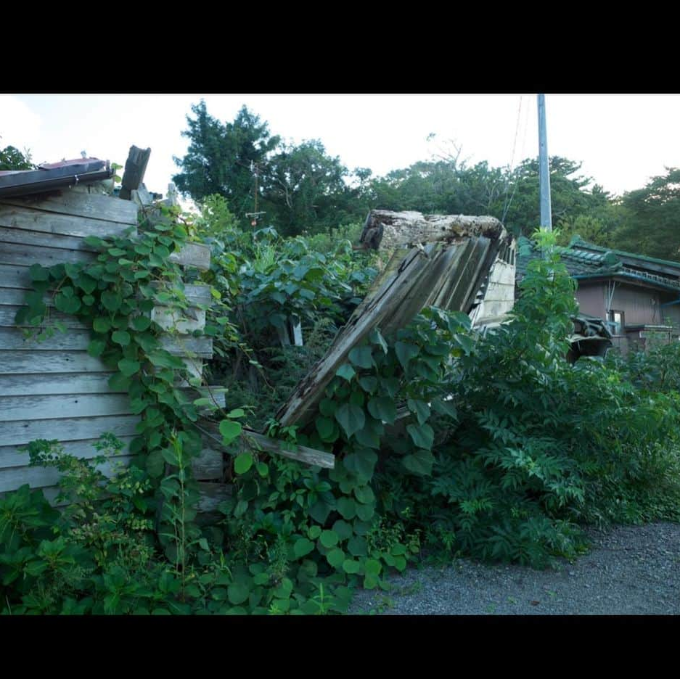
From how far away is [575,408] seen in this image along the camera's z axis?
3.48m

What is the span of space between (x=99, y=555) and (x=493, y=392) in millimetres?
2459

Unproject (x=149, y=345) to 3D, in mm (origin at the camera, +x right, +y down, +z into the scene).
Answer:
(-1054, 35, 2955)

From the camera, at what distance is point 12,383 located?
108 inches

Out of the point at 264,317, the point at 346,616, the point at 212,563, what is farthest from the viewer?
the point at 264,317

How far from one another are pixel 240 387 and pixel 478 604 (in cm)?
204

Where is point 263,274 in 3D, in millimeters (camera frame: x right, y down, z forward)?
(-592, -499, 4125)

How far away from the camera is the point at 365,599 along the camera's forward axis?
2.74m

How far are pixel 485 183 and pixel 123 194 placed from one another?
12251 millimetres

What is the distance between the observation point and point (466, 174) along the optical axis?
14.1m

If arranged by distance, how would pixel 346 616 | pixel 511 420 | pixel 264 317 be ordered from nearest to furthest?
pixel 346 616 → pixel 511 420 → pixel 264 317

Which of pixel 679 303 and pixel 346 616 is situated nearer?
pixel 346 616

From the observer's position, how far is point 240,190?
13.0 m

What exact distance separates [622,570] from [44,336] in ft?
11.3

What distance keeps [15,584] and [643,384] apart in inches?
180

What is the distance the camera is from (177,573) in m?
2.48

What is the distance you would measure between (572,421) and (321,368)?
166cm

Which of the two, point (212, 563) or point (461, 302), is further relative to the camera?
point (461, 302)

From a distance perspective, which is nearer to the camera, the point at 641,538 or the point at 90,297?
the point at 90,297

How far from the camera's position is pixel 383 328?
9.78 ft

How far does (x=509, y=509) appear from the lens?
3198mm

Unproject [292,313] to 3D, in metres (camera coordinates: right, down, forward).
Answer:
(-0.36, -0.20, 4.02)

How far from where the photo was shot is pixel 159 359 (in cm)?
293
